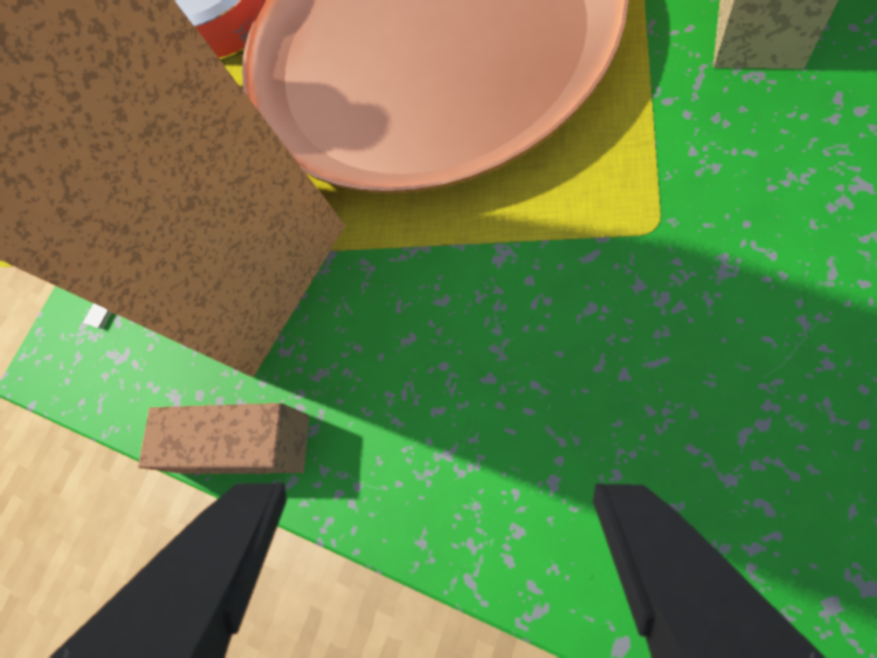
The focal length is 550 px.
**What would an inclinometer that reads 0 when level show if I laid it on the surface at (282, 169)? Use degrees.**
90

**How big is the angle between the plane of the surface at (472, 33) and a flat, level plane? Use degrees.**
0

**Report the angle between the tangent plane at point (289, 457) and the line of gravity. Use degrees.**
0

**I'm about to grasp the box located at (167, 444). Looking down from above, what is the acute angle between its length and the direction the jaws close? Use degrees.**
1

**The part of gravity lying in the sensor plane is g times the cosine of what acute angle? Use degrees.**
67

